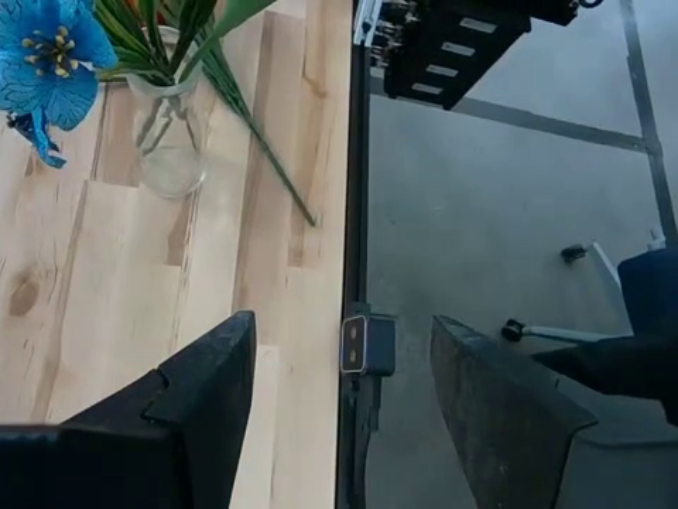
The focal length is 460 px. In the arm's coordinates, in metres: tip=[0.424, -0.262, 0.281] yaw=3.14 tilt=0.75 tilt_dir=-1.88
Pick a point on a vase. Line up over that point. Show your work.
Vase: pixel (174, 99)
Where the gripper would land: (229, 401)
Offset right in the picture ≈ -0.057 m
Offset up in the picture ≈ 0.169 m
Picture right, in the arm's axes = (cos(yaw), sin(yaw)) = (cos(3.14), sin(3.14)) = (-1.000, 0.002)
Picture up, in the arm's axes = (-sin(yaw), cos(yaw)) = (-0.002, -1.000)
Move = offset right × picture right + offset up × picture up = -0.057 × (-1.000, 0.002) + 0.169 × (-0.002, -1.000) = (0.057, -0.169) m
Target = tip + move = (0.424, -0.262) + (0.057, -0.169) = (0.481, -0.431) m
Length of the move = √(0.057² + (-0.169)²) = 0.178 m
Lined up already (within 0.02 m)? 0.178 ≥ 0.02, so no
